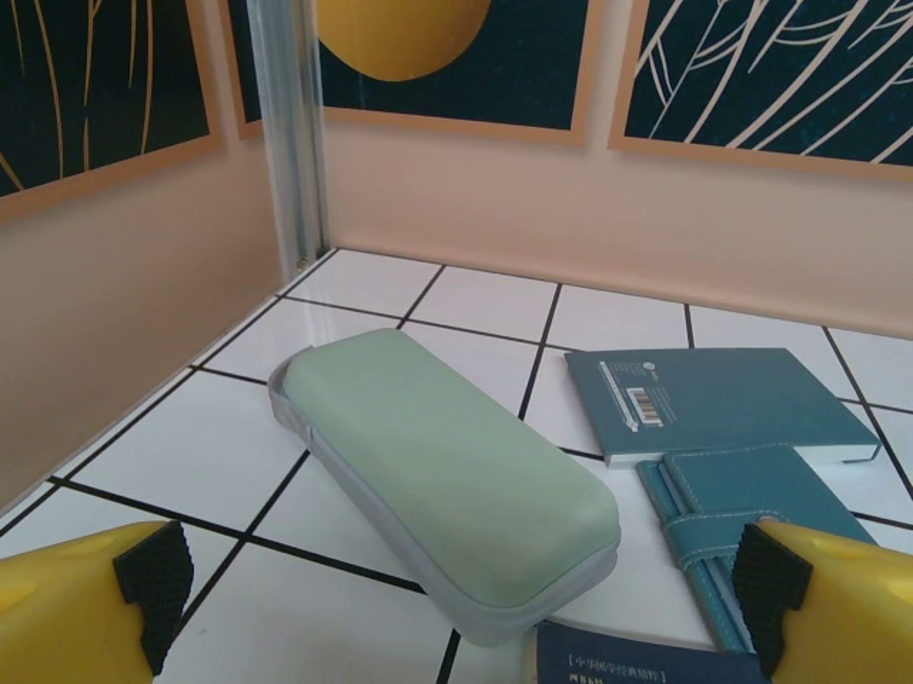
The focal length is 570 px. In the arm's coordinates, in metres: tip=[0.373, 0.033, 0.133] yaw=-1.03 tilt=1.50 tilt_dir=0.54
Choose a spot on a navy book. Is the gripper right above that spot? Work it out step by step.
Navy book: pixel (572, 656)
Spot straight below the gripper: below the picture
Offset right in the picture ≈ 0.044 m
Offset up in the picture ≈ 0.047 m
Picture right, in the arm's axes = (cos(yaw), sin(yaw)) = (cos(-1.03), sin(-1.03)) = (0.515, -0.857)
Picture up, in the arm's axes = (-sin(yaw), cos(yaw)) = (0.857, 0.515)
Move = offset right * picture right + offset up * picture up = 0.044 * (0.515, -0.857) + 0.047 * (0.857, 0.515) = (0.063, -0.014) m
Target = tip + move = (0.373, 0.033) + (0.063, -0.014) = (0.436, 0.019) m
Distance to move = sqrt(0.063^2 + (-0.014)^2) = 0.065 m
Lined up (within 0.02 m)? 0.065 >= 0.02, so no
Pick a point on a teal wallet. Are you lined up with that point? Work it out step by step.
Teal wallet: pixel (708, 495)
Spot straight below the gripper: below the picture
Offset right in the picture ≈ 0.119 m
Offset up in the picture ≈ 0.122 m
Picture right, in the arm's axes = (cos(yaw), sin(yaw)) = (cos(-1.03), sin(-1.03)) = (0.515, -0.857)
Picture up, in the arm's axes = (-sin(yaw), cos(yaw)) = (0.857, 0.515)
Move = offset right * picture right + offset up * picture up = 0.119 * (0.515, -0.857) + 0.122 * (0.857, 0.515) = (0.166, -0.039) m
Target = tip + move = (0.373, 0.033) + (0.166, -0.039) = (0.539, -0.006) m
Distance to move = sqrt(0.166^2 + (-0.039)^2) = 0.171 m
Lined up (within 0.02 m)? 0.171 >= 0.02, so no
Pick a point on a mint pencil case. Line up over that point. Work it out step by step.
Mint pencil case: pixel (505, 530)
Spot straight below the gripper: below the picture
Offset right in the picture ≈ 0.021 m
Offset up in the picture ≈ 0.075 m
Picture right, in the arm's axes = (cos(yaw), sin(yaw)) = (cos(-1.03), sin(-1.03)) = (0.515, -0.857)
Picture up, in the arm's axes = (-sin(yaw), cos(yaw)) = (0.857, 0.515)
Move = offset right * picture right + offset up * picture up = 0.021 * (0.515, -0.857) + 0.075 * (0.857, 0.515) = (0.075, 0.021) m
Target = tip + move = (0.373, 0.033) + (0.075, 0.021) = (0.448, 0.054) m
Distance to move = sqrt(0.075^2 + 0.021^2) = 0.078 m
Lined up before the move (within 0.02 m)? 0.078 >= 0.02, so no
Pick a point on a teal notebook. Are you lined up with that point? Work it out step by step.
Teal notebook: pixel (654, 402)
Spot straight below the gripper: below the picture
Offset right in the picture ≈ 0.116 m
Offset up in the picture ≈ 0.193 m
Picture right, in the arm's axes = (cos(yaw), sin(yaw)) = (cos(-1.03), sin(-1.03)) = (0.515, -0.857)
Picture up, in the arm's axes = (-sin(yaw), cos(yaw)) = (0.857, 0.515)
Move = offset right * picture right + offset up * picture up = 0.116 * (0.515, -0.857) + 0.193 * (0.857, 0.515) = (0.225, 0.000) m
Target = tip + move = (0.373, 0.033) + (0.225, 0.000) = (0.598, 0.033) m
Distance to move = sqrt(0.225^2 + 0.000^2) = 0.225 m
Lined up (within 0.02 m)? 0.225 >= 0.02, so no
